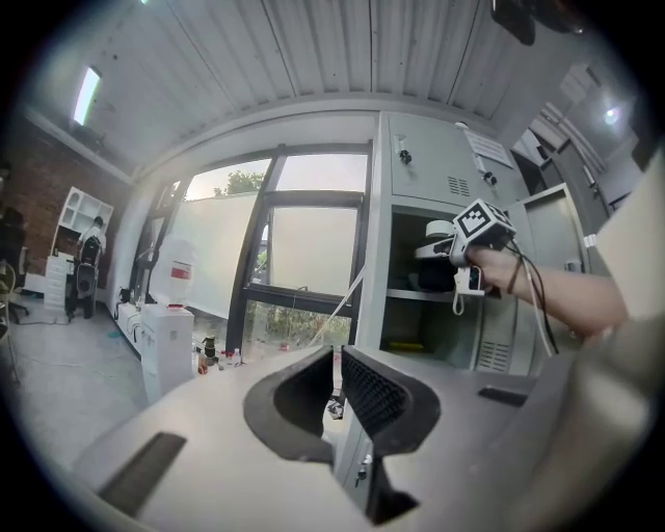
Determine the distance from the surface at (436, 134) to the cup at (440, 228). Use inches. 16.5 inches
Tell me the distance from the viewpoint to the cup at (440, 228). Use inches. 12.2 inches
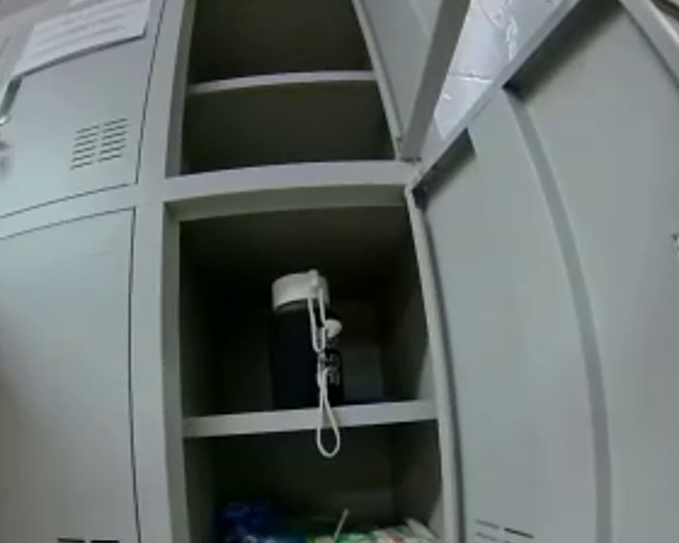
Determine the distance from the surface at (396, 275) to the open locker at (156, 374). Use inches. 15.7 inches
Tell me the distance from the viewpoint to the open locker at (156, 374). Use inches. 10.9 inches
